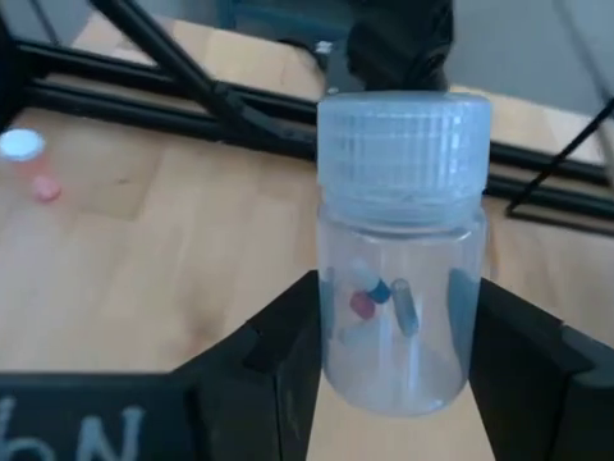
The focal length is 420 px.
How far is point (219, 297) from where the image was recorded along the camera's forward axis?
35.1cm

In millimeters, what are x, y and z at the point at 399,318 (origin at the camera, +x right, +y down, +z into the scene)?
(18, 17, 77)

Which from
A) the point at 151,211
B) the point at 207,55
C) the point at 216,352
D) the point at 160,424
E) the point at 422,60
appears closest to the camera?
the point at 160,424

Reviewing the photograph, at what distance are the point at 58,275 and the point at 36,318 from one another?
0.04 meters

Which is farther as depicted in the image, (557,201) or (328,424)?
(557,201)

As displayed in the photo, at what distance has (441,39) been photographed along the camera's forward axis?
340 millimetres

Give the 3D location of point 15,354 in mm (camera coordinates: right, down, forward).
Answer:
(-204, 87, 310)

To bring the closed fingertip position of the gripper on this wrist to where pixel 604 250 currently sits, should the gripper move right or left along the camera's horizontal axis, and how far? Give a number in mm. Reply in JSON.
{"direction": "right", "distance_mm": 320}

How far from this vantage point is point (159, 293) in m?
0.35

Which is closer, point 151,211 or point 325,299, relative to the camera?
point 325,299

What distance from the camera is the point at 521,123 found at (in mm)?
539

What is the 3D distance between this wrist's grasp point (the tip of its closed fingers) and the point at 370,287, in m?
0.03

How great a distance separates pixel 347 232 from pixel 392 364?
28mm

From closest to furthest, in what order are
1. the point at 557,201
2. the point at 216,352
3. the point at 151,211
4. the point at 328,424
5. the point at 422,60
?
the point at 216,352, the point at 328,424, the point at 422,60, the point at 151,211, the point at 557,201

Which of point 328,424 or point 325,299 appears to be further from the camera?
point 328,424

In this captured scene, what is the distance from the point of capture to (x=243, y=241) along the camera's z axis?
38.5 centimetres

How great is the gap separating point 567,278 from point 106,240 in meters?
0.45

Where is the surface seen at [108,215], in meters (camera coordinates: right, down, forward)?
(-0.174, -0.013, 0.380)

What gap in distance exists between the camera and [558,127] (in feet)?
1.79

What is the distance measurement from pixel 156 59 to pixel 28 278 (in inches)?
8.10

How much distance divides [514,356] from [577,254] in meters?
0.45

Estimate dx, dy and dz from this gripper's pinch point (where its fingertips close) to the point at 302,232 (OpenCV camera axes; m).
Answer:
(-0.024, -0.016, 0.291)

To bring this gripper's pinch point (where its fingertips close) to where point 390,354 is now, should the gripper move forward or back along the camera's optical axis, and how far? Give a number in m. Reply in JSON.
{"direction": "back", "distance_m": 0.027}

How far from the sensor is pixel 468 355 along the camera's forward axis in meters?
0.09

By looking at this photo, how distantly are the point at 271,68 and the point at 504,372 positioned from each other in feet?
1.69

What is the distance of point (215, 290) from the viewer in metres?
0.35

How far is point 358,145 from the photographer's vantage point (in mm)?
71
